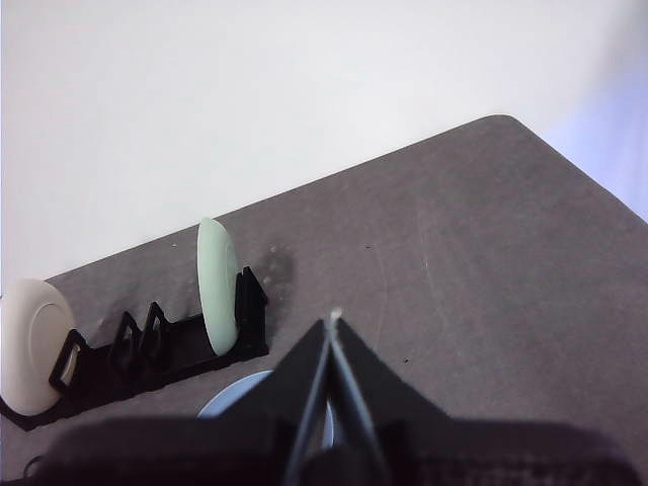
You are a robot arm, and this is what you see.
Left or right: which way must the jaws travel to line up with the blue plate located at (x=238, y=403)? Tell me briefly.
Left, I think.
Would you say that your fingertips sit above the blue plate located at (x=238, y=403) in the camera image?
Yes.
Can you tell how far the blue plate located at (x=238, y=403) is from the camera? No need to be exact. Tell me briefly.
About 0.08 meters.
